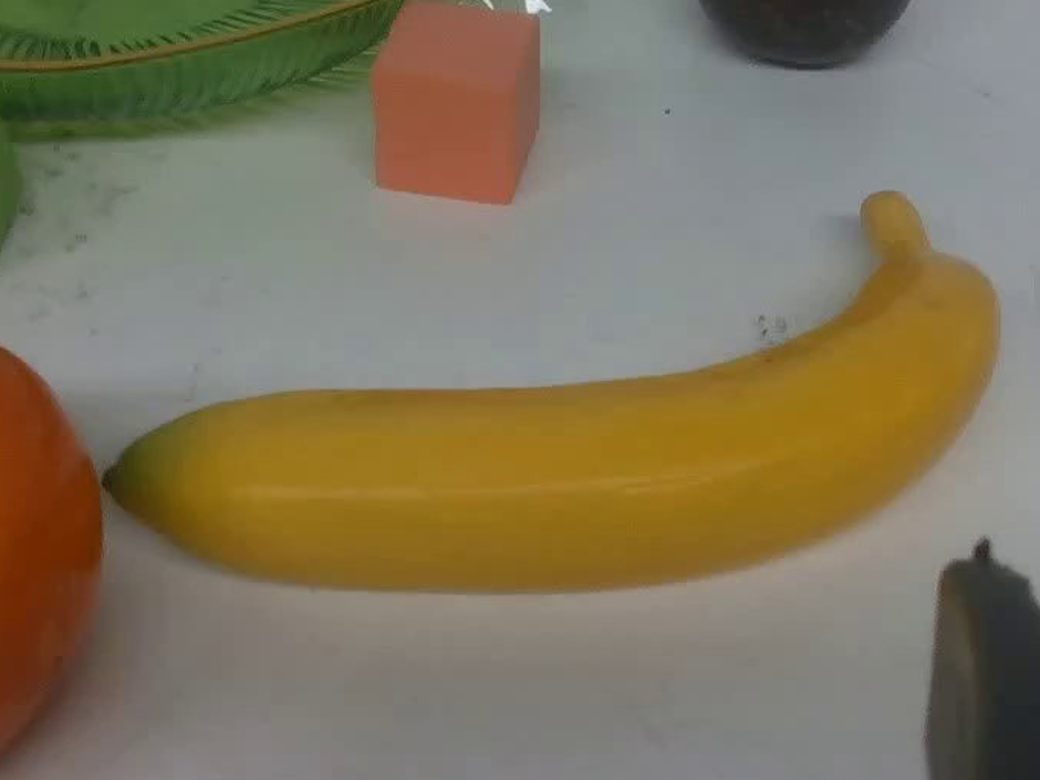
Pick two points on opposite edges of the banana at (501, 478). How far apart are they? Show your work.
Actual size: about 16.8 cm
Edge pixels: (221, 568), (1001, 320)
Size in pixels = sqrt((1001 - 221)^2 + (568 - 320)^2) = 818 px
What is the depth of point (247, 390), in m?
0.31
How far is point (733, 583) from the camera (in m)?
0.28
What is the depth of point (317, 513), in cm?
25.3
